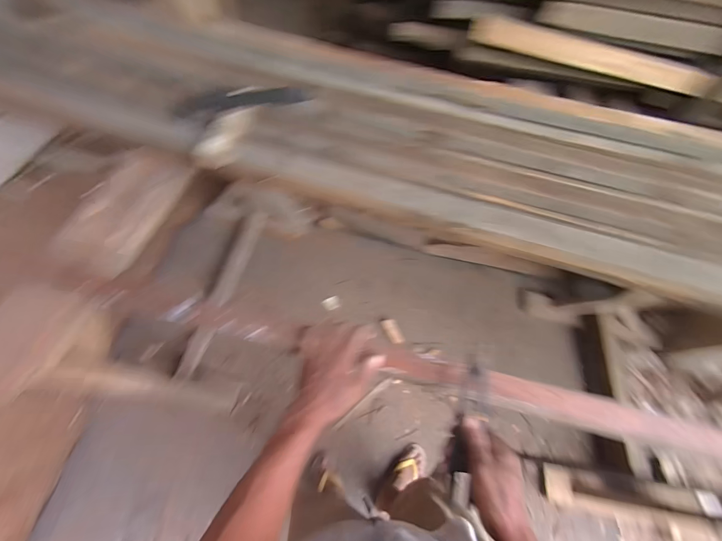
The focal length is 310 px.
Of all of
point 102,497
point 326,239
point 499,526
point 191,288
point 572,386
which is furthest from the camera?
point 326,239

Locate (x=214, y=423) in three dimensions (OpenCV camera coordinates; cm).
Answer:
(-55.4, 57.7, 116.2)

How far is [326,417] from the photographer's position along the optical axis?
0.434 metres

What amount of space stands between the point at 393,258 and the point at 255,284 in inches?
28.16

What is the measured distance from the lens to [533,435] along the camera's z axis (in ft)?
3.910

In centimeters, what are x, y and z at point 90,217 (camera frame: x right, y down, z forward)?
(-57.8, -11.2, 65.8)

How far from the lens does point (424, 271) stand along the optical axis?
1.629m

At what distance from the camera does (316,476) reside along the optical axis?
3.599ft

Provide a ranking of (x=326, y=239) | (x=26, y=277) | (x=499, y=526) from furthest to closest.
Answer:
1. (x=326, y=239)
2. (x=26, y=277)
3. (x=499, y=526)

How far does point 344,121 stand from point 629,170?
0.612 meters

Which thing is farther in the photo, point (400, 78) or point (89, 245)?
point (400, 78)

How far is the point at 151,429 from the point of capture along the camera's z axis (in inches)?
43.57

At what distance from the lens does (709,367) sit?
4.041 ft

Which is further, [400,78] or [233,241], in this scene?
[233,241]

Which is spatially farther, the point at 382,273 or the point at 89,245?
the point at 382,273

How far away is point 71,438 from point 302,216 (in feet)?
4.073

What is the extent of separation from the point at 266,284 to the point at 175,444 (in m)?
0.711

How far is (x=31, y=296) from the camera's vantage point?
23.27 inches

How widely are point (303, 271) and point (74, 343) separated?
1015 mm

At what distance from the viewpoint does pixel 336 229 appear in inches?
64.25

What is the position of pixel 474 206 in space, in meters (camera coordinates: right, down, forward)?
(0.235, -0.132, 0.636)

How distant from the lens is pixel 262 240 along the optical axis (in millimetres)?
1513

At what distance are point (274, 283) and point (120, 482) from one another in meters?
0.898
